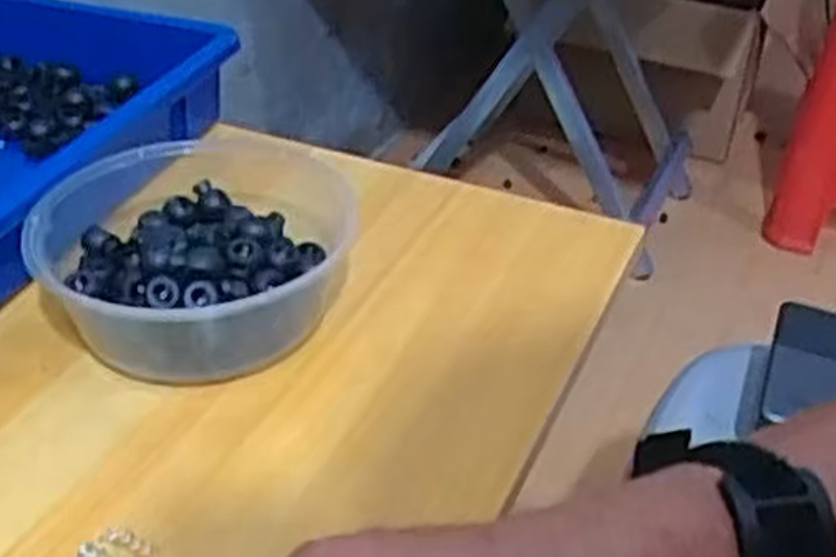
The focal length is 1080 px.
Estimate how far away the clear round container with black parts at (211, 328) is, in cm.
52.0
